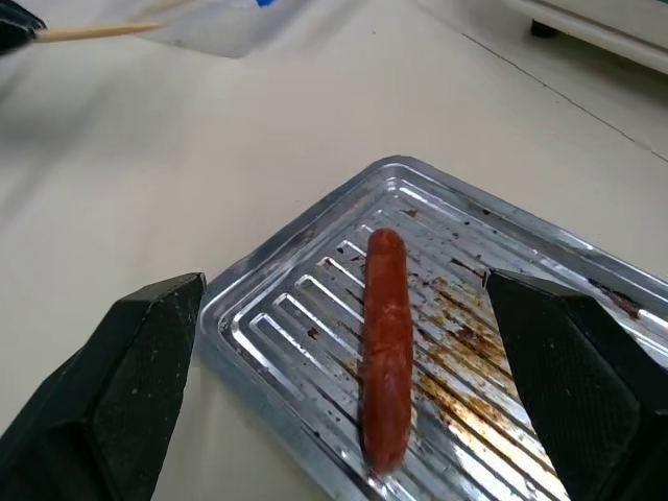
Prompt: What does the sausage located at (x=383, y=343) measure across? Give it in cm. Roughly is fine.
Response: About 2 cm

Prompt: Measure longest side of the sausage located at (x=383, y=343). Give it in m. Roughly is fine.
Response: About 0.10 m

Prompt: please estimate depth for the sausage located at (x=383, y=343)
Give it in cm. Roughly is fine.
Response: About 15 cm

